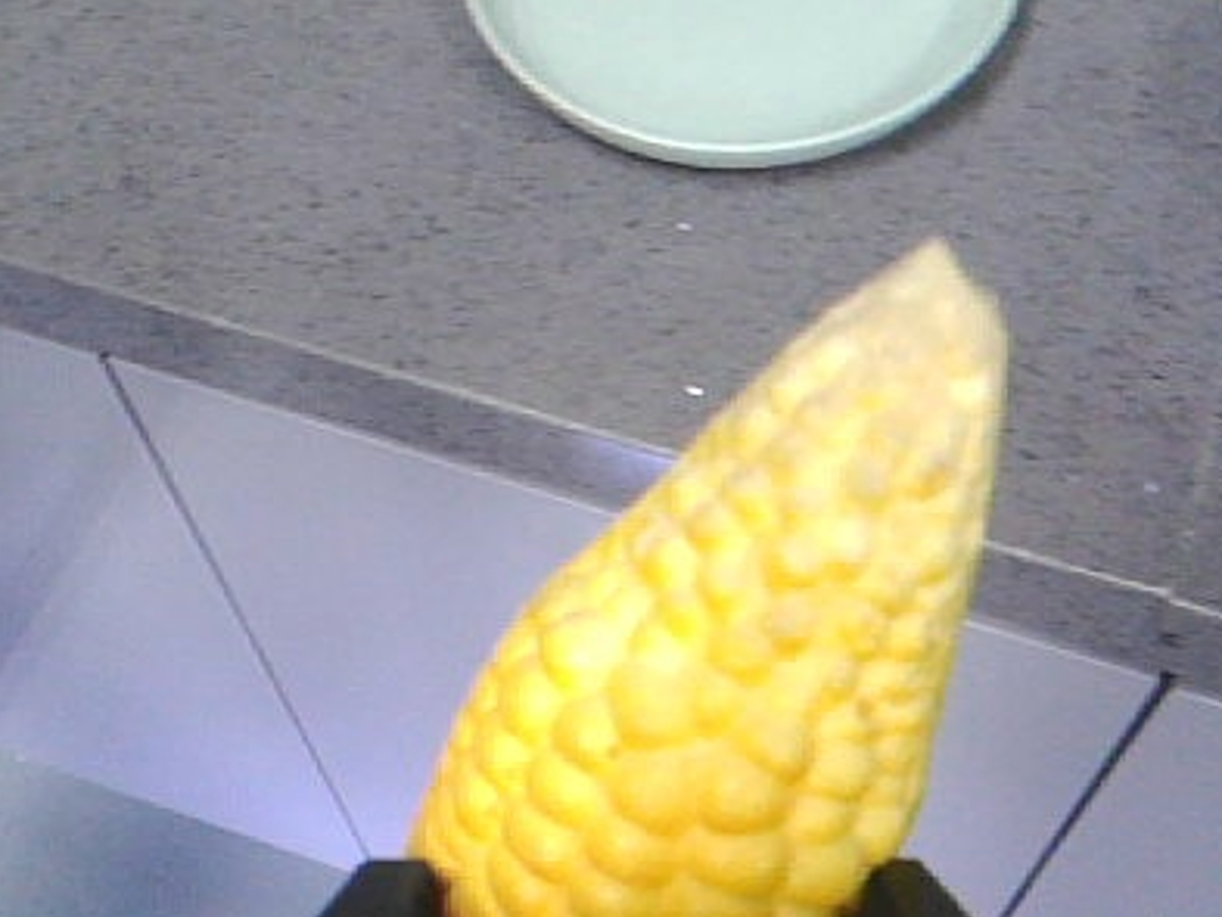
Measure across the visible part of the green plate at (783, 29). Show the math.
True size ≈ 18.2 cm
Opposite edges: (480, 29), (1005, 29)
Size in pixels = 1005 - 480 = 525 px
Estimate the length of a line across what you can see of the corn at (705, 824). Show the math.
True size ≈ 3.2 cm
Opposite edges: (447, 752), (866, 870)
Size in pixels = √((866 - 447)² + (870 - 752)²) = 435 px
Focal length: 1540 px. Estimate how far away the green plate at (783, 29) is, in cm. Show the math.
Distance from the camera = focal length · true size / size in pixels = 1540 · 18.2 / 525 = 53.4 cm
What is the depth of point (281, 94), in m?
0.555
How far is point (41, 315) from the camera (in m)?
0.557
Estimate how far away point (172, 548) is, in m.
0.731
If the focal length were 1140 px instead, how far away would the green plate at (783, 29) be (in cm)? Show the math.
Distance from the camera = focal length · true size / size in pixels = 1140 · 18.2 / 525 = 39.5 cm
